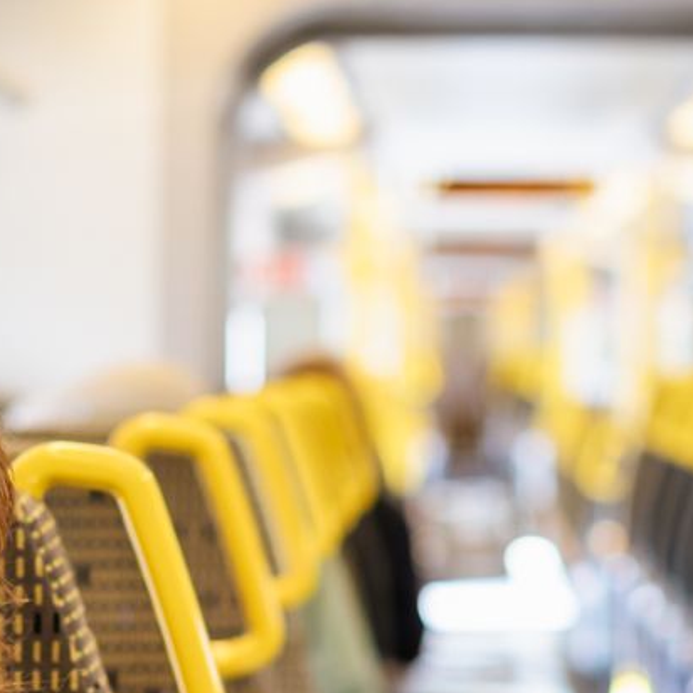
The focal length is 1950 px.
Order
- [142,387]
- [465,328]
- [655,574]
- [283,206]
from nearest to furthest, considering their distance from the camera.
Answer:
[142,387] < [655,574] < [283,206] < [465,328]

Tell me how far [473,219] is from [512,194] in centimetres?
252

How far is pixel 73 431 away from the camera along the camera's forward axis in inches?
79.8

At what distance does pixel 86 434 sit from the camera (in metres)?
2.04

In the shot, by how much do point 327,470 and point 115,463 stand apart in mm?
2925

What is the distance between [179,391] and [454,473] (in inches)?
975

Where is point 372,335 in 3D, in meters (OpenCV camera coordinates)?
(0.20, -0.08, 15.01)

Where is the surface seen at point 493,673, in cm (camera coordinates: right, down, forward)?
(73, 162, 954)

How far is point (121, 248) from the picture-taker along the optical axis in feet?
19.3

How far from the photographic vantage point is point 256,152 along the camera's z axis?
39.3 feet

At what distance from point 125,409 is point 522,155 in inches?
413

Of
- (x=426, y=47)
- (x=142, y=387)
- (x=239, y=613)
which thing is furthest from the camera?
(x=426, y=47)

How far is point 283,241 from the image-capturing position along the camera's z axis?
16.5 m

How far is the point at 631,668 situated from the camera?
7.46 metres

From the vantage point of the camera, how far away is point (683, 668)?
5684 millimetres

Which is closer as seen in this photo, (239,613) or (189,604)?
(189,604)

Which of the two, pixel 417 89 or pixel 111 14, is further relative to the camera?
pixel 417 89

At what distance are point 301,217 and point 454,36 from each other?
961 centimetres

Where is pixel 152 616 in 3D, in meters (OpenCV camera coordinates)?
(-0.19, 0.27, 1.92)

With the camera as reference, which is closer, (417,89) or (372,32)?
(372,32)

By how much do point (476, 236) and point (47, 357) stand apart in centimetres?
1751

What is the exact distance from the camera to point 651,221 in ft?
42.2

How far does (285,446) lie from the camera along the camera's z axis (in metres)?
3.38
